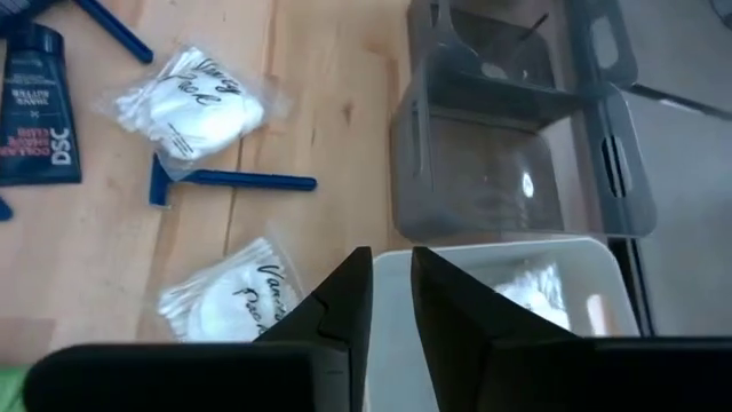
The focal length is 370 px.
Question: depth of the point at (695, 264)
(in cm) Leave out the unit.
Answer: 164.8

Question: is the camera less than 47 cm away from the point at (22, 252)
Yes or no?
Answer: Yes

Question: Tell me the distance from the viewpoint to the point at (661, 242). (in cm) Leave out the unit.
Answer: 162.9

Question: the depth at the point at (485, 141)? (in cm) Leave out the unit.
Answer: 36.1

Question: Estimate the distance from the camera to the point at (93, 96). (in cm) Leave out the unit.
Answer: 26.1

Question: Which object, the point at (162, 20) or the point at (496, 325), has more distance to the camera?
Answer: point at (162, 20)

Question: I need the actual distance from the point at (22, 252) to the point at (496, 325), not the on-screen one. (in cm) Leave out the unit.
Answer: 28.0

